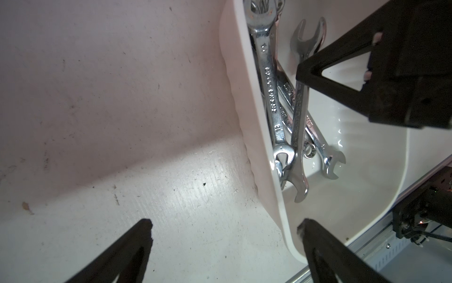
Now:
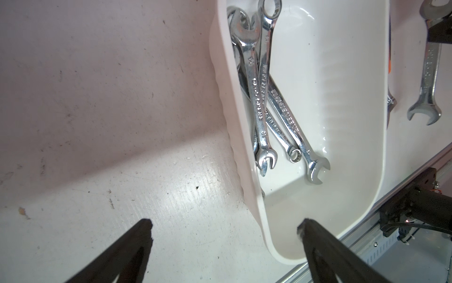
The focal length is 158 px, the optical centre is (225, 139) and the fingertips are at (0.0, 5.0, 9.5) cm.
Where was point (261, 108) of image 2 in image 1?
[275, 100]
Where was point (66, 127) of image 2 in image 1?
[70, 119]
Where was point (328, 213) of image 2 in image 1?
[344, 210]
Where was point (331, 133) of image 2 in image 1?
[347, 126]
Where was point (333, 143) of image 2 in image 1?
[350, 136]
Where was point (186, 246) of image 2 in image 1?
[193, 244]
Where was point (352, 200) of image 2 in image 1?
[370, 196]
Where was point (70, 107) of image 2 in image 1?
[73, 98]
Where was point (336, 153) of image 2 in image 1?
[353, 147]
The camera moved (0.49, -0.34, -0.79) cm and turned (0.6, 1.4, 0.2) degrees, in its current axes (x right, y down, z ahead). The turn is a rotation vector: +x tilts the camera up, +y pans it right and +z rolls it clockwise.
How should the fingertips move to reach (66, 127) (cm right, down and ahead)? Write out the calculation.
Match in image 1: (70, 119)
Lens distortion: small
Without the rotation = (70, 119) rotated by (-0.6, -1.4, -0.2) degrees = (62, 121)
Parallax in y = 121 − 127 = -6 px, too small to triangulate
Estimated depth ≈ 12.2 cm
Right of the camera = (x − centre x) × depth ÷ focal length = (66 − 225) × 12.2 ÷ 158 = -12.3 cm
Down from the camera = (y − centre y) × depth ÷ focal length = (127 − 139) × 12.2 ÷ 158 = -0.9 cm
From the fingertips = (right, down, depth) − fingertips = (-12.3, -0.9, 12.2) − (0.0, 5.0, 9.5) = (-12.3, -5.9, 2.7) cm
Would the fingertips close on that exact spot? no
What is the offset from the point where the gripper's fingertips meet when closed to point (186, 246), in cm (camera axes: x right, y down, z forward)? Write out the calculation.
Match in image 1: (193, 244)
Lens distortion: small
Without the rotation = (193, 244) rotated by (-0.6, -1.4, -0.2) degrees = (189, 247)
Parallax in x = 189 − 186 = 3 px, too small to triangulate
Estimated depth ≈ 17.5 cm
Right of the camera ≈ -4.4 cm
Down from the camera ≈ 11.1 cm
From the fingertips = (right, down, depth) − fingertips = (-4.4, 11.1, 17.5) − (0.0, 5.0, 9.5) = (-4.4, 6.1, 8.0) cm
Would the fingertips close on that exact spot? no
